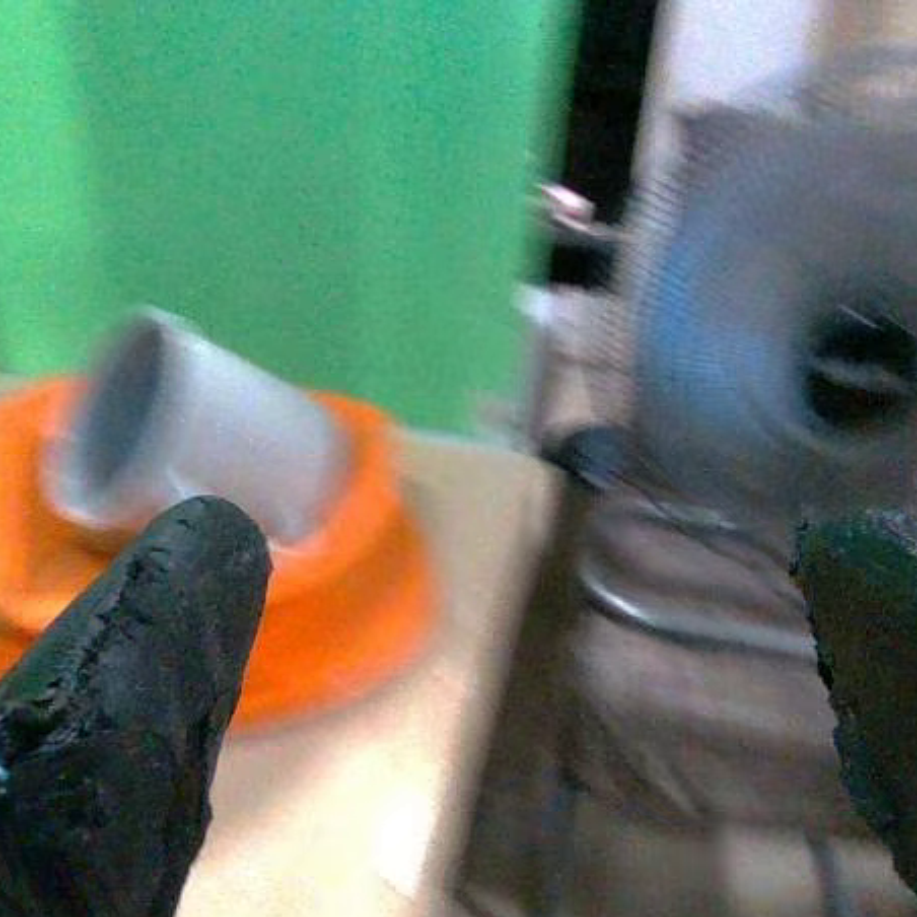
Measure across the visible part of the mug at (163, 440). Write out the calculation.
Real size ≈ 10.5 cm
Opposite edges: (82, 393), (313, 528)
Apparent size = √((313 - 82)² + (528 - 393)²) = 268 px
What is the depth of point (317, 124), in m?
0.414
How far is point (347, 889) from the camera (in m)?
0.225
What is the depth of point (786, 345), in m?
0.647
